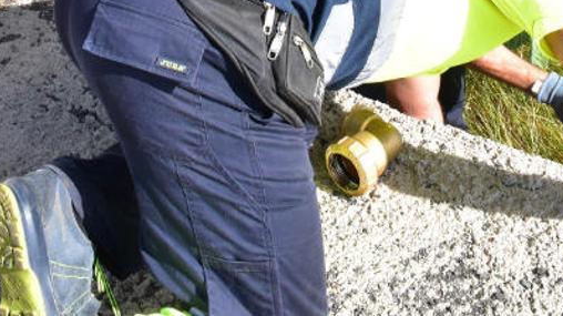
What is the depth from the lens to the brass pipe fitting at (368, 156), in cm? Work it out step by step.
Opposite edges: (382, 117), (335, 188)
Physical size across the line of sight ≈ 19.0 cm
Size in the image = √((382 - 335)² + (188 - 117)²) = 85 px
Focal length ≈ 1040 px
Depth = focal length · physical size / size in the image = 1040 · 19.0 / 85 = 232.5 cm
